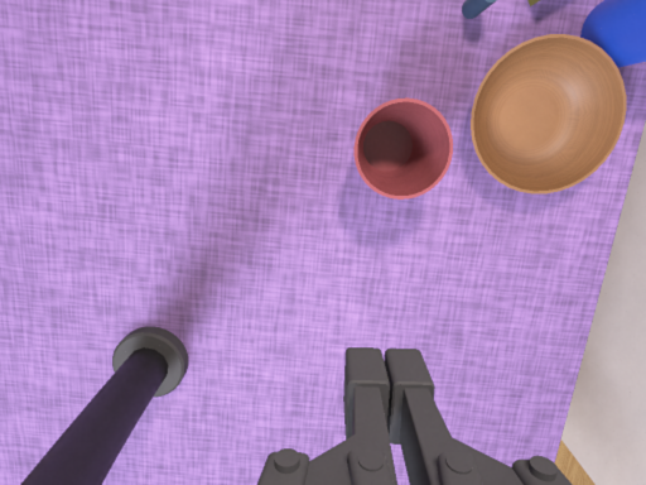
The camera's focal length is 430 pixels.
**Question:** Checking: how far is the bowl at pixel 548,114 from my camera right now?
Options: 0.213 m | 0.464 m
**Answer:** 0.464 m

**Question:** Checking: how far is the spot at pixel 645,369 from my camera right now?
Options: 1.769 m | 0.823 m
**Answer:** 0.823 m

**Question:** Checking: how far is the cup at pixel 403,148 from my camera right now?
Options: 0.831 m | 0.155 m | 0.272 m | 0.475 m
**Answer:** 0.475 m

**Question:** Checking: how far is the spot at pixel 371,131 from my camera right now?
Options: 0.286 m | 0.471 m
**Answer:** 0.471 m

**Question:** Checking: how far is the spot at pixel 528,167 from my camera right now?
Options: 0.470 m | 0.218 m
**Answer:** 0.470 m

